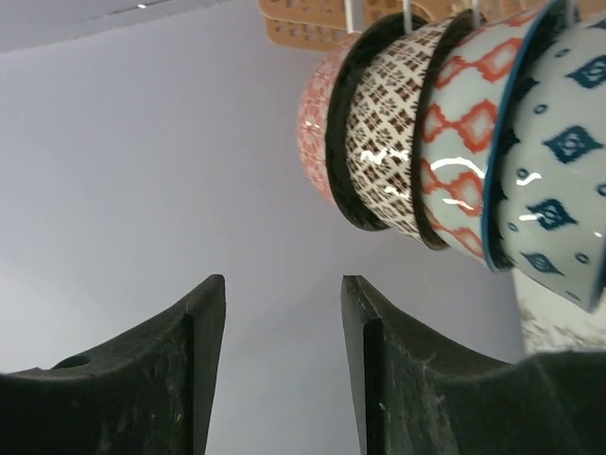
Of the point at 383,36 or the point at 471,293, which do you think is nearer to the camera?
the point at 383,36

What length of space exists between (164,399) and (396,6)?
556 mm

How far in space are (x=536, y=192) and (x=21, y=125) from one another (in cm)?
72.5

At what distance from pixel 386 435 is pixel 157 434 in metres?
0.044

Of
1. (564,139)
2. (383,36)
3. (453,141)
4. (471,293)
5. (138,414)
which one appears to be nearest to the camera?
(138,414)

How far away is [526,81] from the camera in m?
0.135

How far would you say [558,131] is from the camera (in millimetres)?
122

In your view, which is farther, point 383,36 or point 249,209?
point 249,209

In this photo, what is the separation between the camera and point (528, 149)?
13.0 cm

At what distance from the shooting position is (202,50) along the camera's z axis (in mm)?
610

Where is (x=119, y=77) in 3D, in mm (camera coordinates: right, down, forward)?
(-279, -228, 616)

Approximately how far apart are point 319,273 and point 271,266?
7.2cm

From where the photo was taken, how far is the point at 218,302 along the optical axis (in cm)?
13.0

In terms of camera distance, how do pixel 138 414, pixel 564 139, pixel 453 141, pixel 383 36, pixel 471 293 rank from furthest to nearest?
1. pixel 471 293
2. pixel 383 36
3. pixel 453 141
4. pixel 564 139
5. pixel 138 414

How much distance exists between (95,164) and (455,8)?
531mm

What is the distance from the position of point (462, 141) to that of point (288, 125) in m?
0.485

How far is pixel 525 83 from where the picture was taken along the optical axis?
0.135m

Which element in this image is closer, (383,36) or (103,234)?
(383,36)

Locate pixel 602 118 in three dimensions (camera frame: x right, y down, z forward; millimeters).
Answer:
(84, -30, 113)

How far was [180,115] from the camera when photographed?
0.614m

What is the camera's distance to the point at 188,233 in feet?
2.024

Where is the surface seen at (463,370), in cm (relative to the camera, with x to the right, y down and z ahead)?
(2.5, 2.2, 6.3)

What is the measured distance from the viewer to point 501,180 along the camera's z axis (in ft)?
0.459
